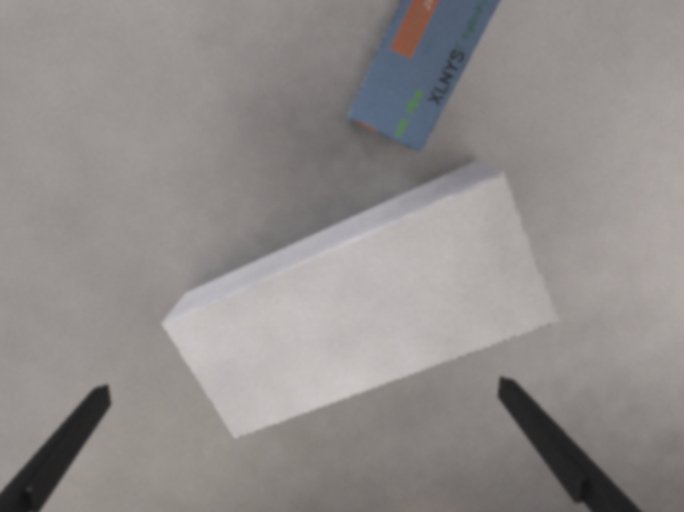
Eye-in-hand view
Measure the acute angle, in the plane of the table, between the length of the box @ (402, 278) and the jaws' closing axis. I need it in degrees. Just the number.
26

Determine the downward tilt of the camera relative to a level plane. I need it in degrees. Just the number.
71

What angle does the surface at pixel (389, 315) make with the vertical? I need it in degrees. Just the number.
90

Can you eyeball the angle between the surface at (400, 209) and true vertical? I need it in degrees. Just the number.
1

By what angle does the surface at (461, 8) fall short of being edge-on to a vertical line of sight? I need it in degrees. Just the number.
90

